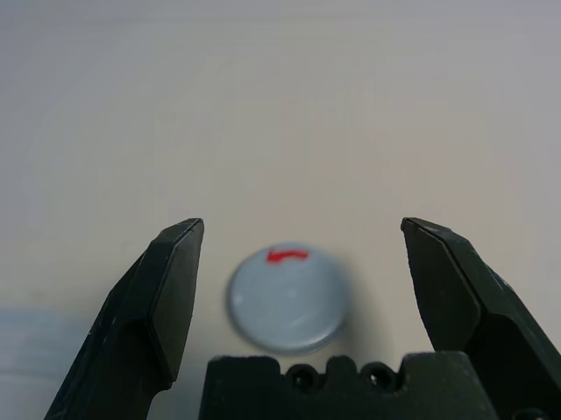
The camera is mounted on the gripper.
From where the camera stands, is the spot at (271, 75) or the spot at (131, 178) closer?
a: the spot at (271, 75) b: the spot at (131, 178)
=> b
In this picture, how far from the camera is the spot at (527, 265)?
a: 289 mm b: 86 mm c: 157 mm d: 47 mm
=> c
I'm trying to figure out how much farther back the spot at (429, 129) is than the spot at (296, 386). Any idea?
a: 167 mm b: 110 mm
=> a
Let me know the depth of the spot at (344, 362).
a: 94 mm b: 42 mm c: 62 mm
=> c
